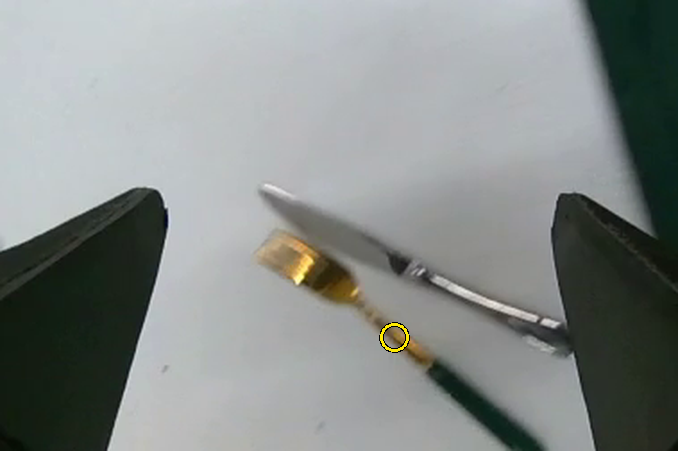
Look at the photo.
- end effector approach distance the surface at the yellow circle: 7.2 cm
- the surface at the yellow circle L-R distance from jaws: 1.3 cm to the right
